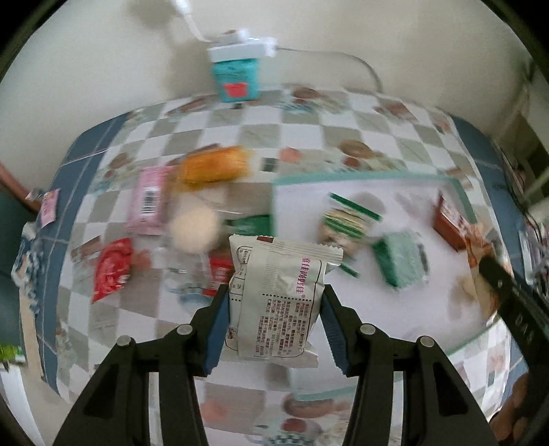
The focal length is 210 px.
point column 189, row 312 observed depth: 20.8cm
depth order point column 160, row 203 vs point column 404, row 332 - farther: point column 160, row 203
closer to viewer point column 107, row 166 vs point column 213, row 303: point column 213, row 303
point column 164, row 216 camera distance: 24.5cm
measured depth of point column 315, row 279: 10.9cm
